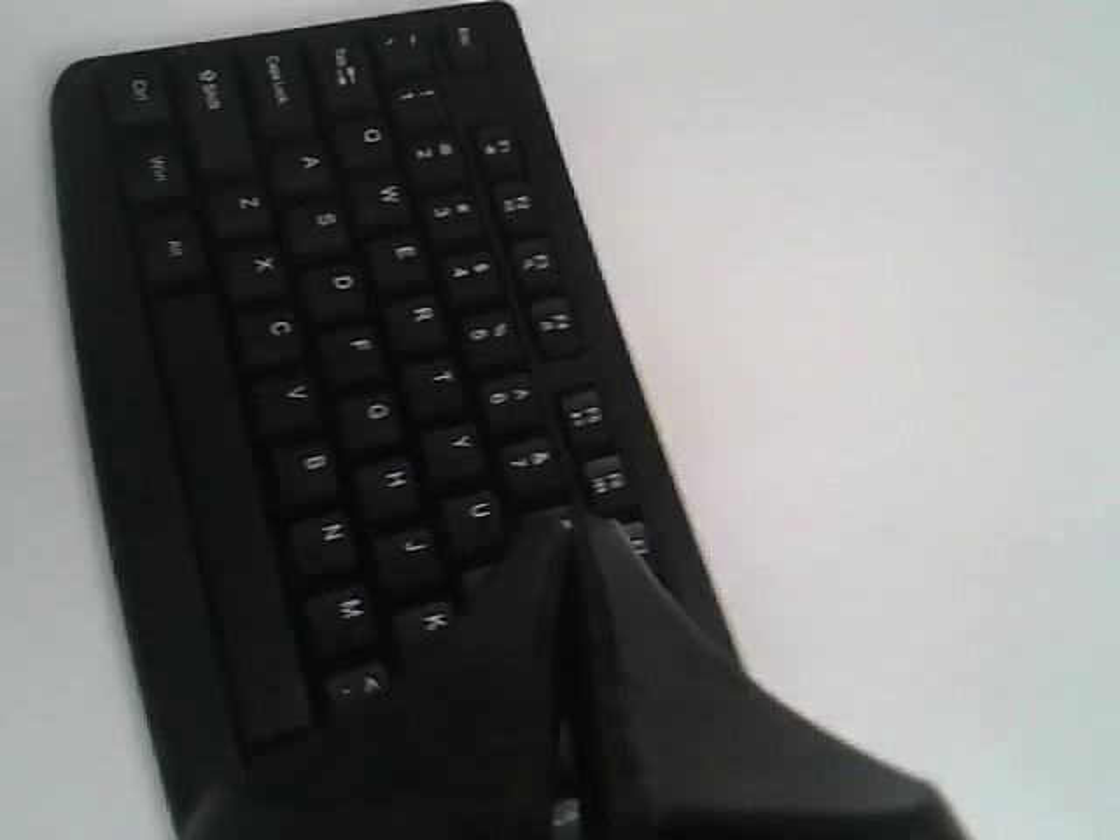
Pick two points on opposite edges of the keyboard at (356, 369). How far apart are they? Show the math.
Physical size ≈ 14.5 cm
Edges: (93, 454), (606, 289)
Size in the image = √((606 − 93)² + (454 − 289)²) = 539 px
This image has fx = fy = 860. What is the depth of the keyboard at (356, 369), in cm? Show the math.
Distance = focal length × physical size ÷ size in the image = 860 × 14.5 ÷ 539 = 23.1 cm
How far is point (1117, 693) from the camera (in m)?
0.27
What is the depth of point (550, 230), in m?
0.26
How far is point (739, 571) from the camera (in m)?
0.26
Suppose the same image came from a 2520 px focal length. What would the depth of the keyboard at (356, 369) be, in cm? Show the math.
Distance = focal length × physical size ÷ size in the image = 2520 × 14.5 ÷ 539 = 67.8 cm
